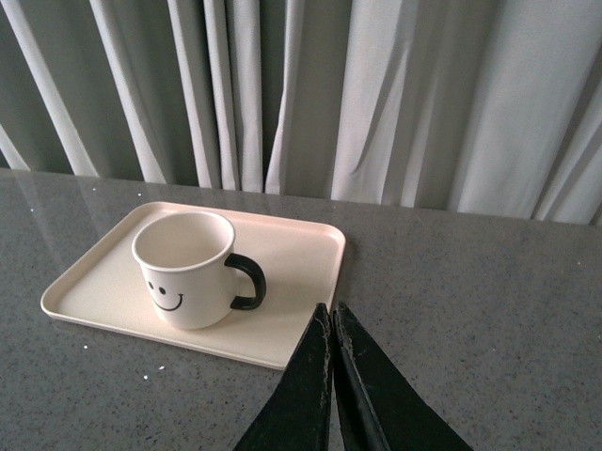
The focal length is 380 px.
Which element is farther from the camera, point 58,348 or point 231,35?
point 231,35

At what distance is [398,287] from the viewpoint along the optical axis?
43.2 centimetres

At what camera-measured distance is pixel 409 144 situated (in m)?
0.51

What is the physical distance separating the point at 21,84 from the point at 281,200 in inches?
18.33

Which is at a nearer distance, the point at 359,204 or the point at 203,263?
the point at 203,263

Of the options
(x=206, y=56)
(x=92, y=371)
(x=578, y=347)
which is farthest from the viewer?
(x=206, y=56)

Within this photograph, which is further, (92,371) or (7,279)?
(7,279)

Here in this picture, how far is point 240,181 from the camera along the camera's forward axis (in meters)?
0.62

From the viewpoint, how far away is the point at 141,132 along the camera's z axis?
0.58m

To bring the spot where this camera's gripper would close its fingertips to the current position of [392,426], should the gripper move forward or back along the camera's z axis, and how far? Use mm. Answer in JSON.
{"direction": "back", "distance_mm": 40}

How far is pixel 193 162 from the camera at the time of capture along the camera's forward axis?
63.4 centimetres

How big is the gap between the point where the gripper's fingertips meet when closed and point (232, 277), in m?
0.28

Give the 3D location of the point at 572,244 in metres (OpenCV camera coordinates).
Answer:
(0.365, 0.020, 0.500)

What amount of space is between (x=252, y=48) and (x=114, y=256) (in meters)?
0.32

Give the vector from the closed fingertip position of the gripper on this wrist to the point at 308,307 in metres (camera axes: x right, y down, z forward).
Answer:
(0.000, 0.062, 0.305)

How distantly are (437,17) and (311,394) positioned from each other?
45.7 cm

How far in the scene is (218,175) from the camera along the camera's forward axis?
2.022 ft

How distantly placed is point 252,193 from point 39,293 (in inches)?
12.56

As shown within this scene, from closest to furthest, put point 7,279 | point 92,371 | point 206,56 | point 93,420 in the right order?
1. point 93,420
2. point 92,371
3. point 7,279
4. point 206,56

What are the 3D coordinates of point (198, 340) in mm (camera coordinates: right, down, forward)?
(-100, 108, 365)

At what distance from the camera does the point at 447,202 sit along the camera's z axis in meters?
0.58

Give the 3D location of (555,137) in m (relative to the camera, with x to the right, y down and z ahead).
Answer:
(0.308, -0.112, 0.449)

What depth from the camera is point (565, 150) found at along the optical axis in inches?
18.43

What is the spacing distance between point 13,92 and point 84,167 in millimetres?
154

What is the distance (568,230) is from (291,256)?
0.40m

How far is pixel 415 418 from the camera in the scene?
0.201ft

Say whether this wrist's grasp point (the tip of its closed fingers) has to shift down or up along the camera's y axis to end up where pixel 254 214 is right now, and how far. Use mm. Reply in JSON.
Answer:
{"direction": "up", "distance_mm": 44}
